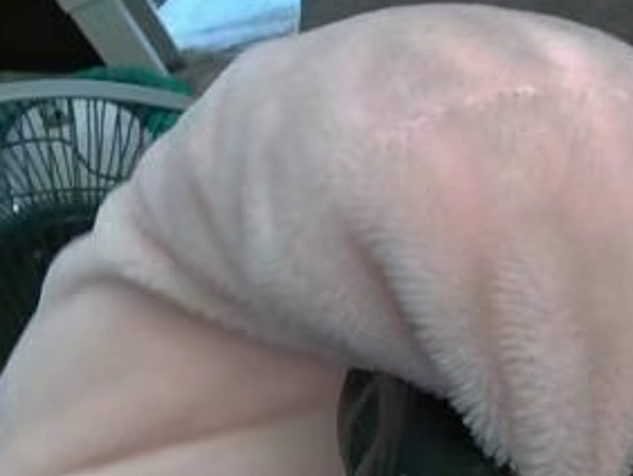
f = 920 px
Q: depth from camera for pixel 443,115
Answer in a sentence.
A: That's 0.070 m.
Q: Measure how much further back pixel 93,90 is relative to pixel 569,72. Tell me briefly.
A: 0.420 m, approximately.
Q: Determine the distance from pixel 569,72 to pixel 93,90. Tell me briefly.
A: Roughly 0.445 m in a straight line.
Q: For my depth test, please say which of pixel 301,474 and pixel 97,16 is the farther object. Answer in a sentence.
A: It's pixel 97,16.
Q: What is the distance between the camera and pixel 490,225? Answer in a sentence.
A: I'd estimate 0.064 m.
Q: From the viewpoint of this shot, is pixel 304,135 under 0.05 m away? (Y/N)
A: N
